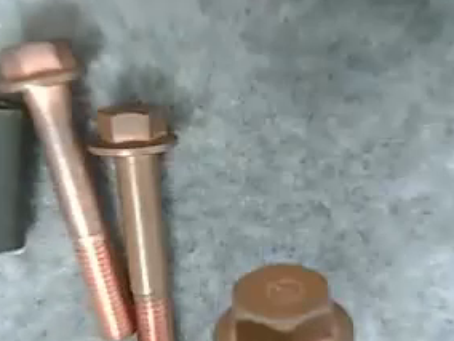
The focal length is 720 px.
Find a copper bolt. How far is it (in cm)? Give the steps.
Pixel: (37, 69)
Opposite edges: (28, 43), (121, 278)
Apparent span = √((121 - 28)² + (278 - 43)²) = 253 px
Real span ≈ 5.9 cm
Depth = focal length × real span / apparent span = 720 × 5.9 / 253 = 16.8 cm
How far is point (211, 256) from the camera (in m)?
0.189
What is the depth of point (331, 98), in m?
0.179
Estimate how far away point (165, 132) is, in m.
0.170
